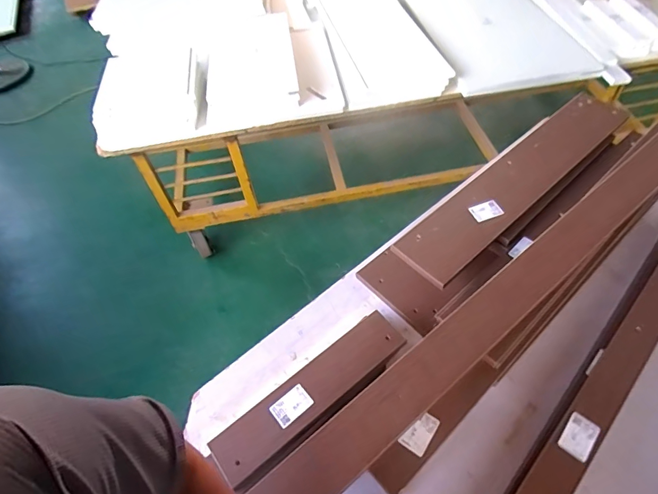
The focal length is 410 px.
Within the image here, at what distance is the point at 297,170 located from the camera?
7.349ft

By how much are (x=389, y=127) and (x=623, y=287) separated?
1639mm

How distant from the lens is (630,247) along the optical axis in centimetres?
89.1

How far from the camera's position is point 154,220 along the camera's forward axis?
1895 millimetres

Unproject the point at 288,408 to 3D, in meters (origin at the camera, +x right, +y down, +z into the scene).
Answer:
(-0.065, 0.255, 0.649)

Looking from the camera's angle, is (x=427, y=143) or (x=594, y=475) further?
(x=427, y=143)

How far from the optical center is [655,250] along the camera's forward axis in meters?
0.855

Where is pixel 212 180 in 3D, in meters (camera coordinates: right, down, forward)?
(-0.465, -0.265, 1.648)

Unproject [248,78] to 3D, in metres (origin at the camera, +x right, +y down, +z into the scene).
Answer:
(-0.282, -0.587, 1.451)

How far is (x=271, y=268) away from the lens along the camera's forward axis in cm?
184.7

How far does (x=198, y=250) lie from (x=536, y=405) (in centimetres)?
154.8

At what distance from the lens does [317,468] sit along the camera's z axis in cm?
54.9

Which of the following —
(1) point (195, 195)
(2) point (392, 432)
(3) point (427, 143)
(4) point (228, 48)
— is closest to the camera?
(2) point (392, 432)

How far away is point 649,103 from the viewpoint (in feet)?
5.787

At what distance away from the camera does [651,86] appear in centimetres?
167.0

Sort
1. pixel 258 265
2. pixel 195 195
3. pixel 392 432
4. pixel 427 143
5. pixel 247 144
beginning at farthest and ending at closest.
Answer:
pixel 427 143 > pixel 247 144 > pixel 258 265 > pixel 195 195 > pixel 392 432

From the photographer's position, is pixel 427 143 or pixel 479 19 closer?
pixel 479 19

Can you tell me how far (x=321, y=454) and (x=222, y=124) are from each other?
114.0 centimetres

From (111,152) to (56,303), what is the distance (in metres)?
0.908

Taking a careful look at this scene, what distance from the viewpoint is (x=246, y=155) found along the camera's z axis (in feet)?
6.932

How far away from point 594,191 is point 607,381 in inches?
14.51

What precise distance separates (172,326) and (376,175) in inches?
54.39

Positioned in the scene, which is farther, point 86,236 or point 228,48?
point 86,236
